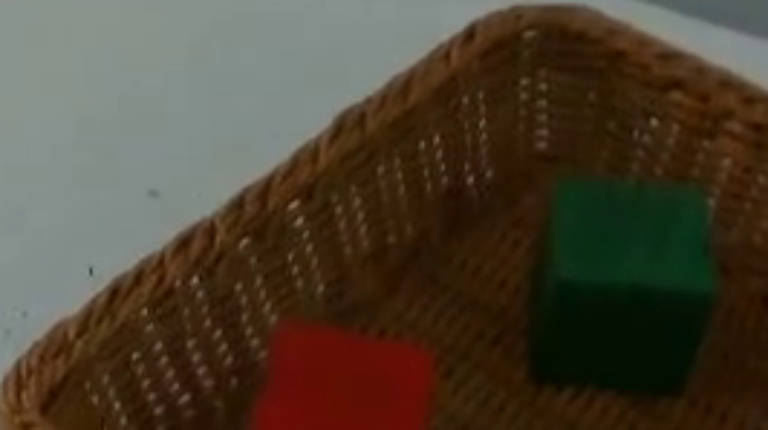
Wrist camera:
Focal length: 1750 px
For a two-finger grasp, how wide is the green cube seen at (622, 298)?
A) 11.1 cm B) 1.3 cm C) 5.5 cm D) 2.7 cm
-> C) 5.5 cm
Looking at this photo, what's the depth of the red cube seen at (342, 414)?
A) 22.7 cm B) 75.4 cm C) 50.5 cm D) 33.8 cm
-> C) 50.5 cm
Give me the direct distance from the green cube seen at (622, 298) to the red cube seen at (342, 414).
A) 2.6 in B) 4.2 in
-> B) 4.2 in
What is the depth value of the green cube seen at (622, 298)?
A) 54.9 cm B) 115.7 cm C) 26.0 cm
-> A) 54.9 cm
